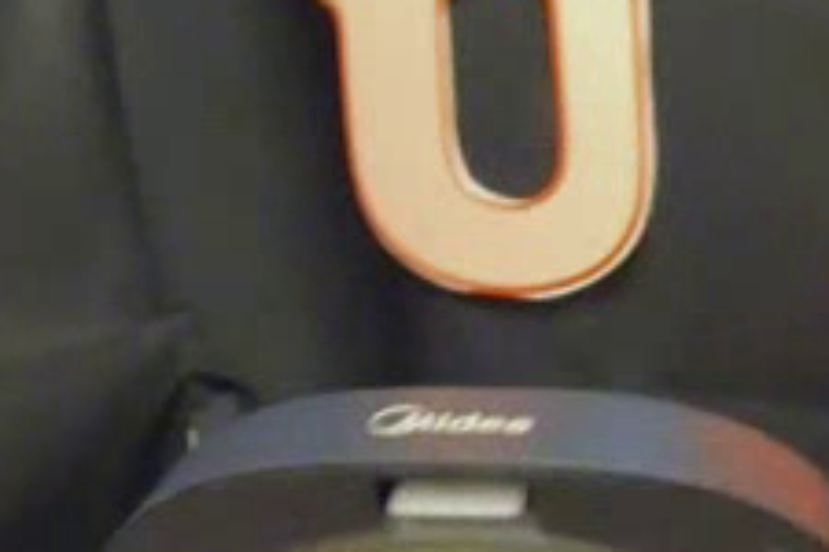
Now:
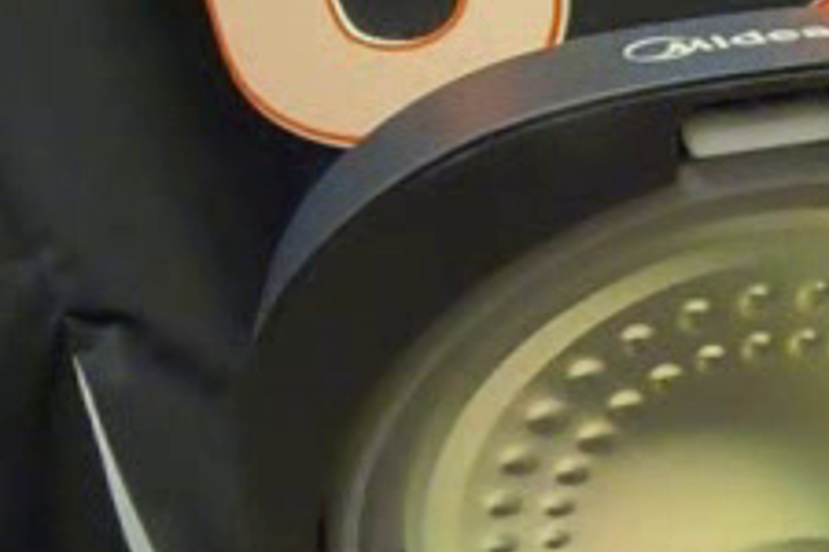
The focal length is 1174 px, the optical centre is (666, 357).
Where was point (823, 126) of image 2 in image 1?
[504, 507]
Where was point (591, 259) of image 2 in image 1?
out of view
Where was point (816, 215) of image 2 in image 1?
out of view
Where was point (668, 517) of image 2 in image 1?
out of view
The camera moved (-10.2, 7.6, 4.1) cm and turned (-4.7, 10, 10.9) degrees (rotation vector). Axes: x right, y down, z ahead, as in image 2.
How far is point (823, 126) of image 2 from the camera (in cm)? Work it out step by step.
Same point in image 1: (504, 507)
Lens distortion: too large to triangulate
Depth ≈ 20.5 cm
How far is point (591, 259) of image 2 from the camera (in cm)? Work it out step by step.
Same point in image 1: out of view, so can't triangulate
Depth ≈ 21.9 cm
